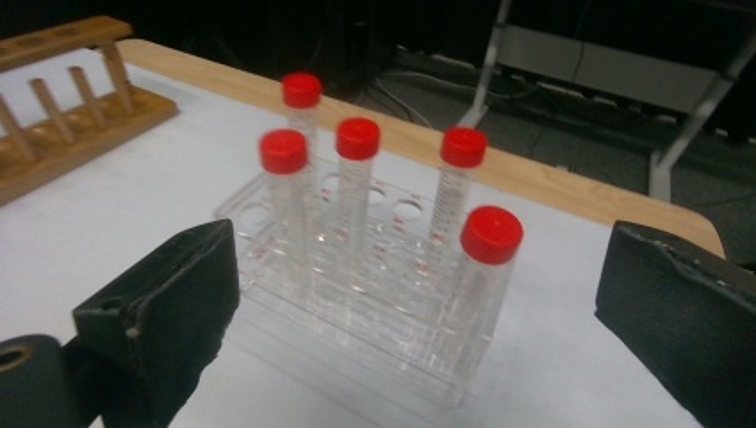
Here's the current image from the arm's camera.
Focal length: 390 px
Q1. If the picture were flipped upside down, would the red cap @ column 493, row 230 be below the red-capped test tube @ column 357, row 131?
A1. No

Q2. If a visual-servo error is the red-capped test tube's pixel position minus the red cap @ column 493, row 230's, does the x part of that error point left or right?
A2. Left

Q3. After turning the image 90 degrees counterclockwise, is the red-capped test tube below or above the red cap @ column 493, row 230?
A3. Below

Q4. If a printer prints this photo starting from its top edge, which of the red-capped test tube or the red cap @ column 493, row 230 gets printed first?
A4. The red-capped test tube

